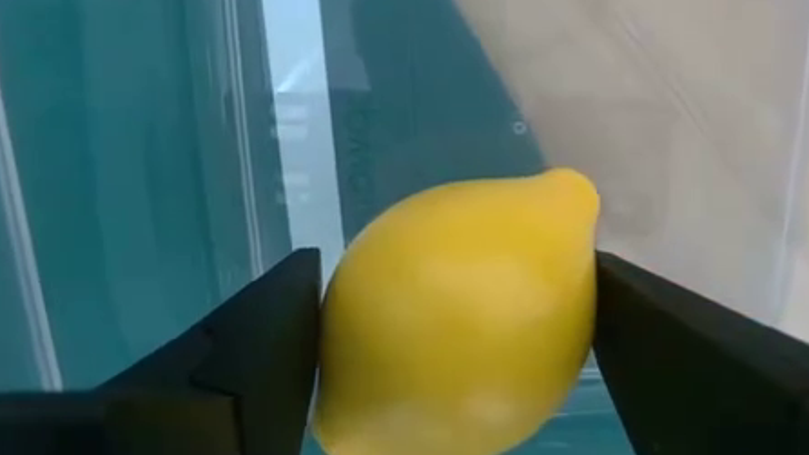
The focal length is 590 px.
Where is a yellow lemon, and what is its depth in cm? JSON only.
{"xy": [459, 298], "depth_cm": 8.6}
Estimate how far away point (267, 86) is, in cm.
13.1
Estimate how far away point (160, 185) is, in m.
0.14
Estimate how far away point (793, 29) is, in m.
0.12
